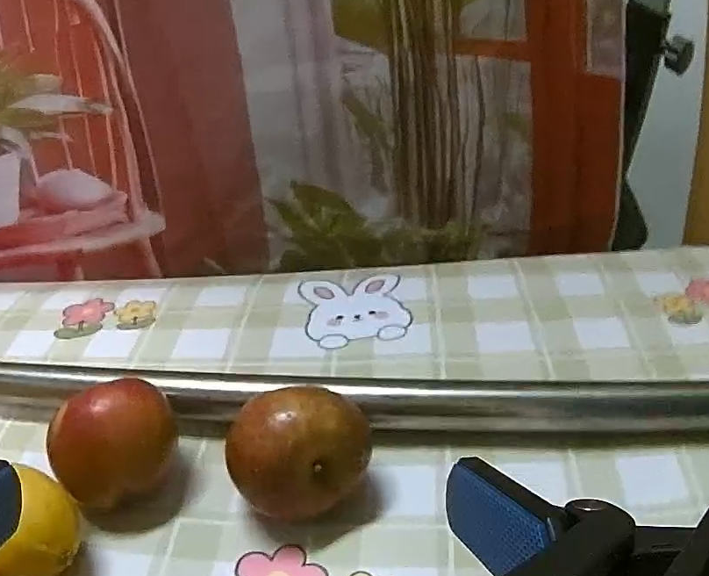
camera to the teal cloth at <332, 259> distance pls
Not in the image
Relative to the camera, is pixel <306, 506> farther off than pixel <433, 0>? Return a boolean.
False
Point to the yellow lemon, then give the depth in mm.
<41, 522>, 257 mm
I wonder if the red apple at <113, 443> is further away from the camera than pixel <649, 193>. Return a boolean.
False
